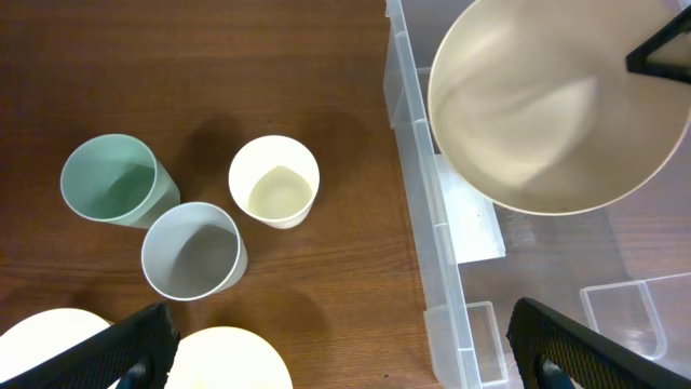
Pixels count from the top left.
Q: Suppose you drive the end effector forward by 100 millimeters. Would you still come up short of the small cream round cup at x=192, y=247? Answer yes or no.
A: yes
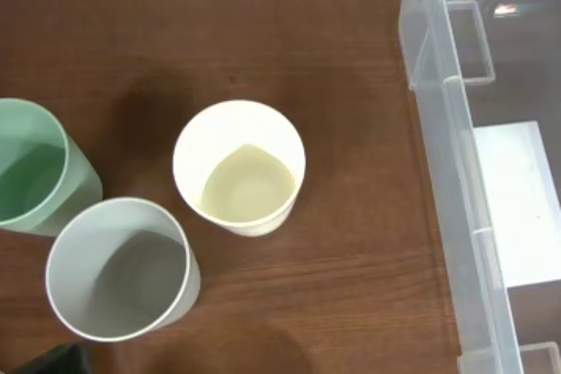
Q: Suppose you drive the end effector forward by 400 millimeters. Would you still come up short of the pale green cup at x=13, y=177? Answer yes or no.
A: no
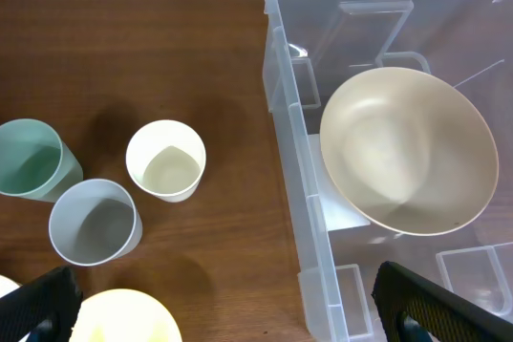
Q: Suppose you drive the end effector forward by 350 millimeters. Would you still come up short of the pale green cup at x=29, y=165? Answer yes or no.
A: no
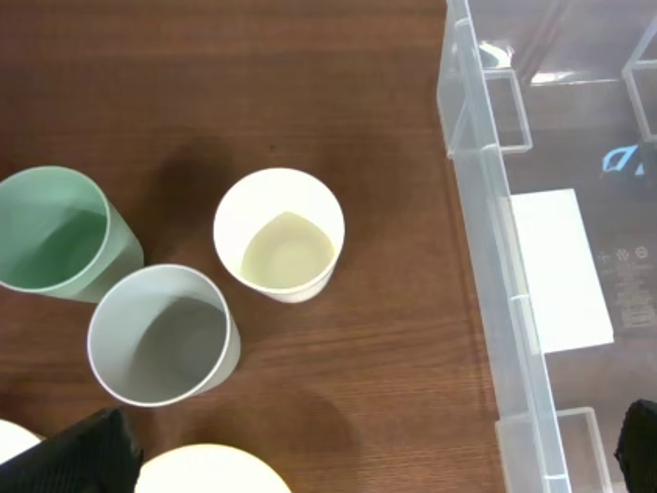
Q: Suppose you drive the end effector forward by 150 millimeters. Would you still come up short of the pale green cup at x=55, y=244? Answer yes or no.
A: yes
